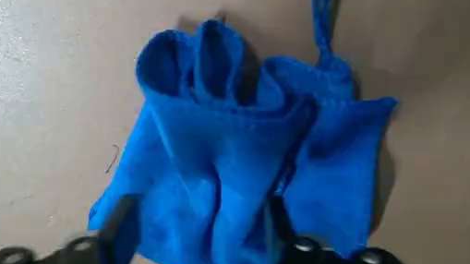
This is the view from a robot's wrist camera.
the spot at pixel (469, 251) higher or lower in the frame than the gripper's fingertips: Lower.
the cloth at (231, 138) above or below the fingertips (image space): Above.
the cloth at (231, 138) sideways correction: Right: 1 centimetre.
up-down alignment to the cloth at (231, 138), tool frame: Up: 3 centimetres.
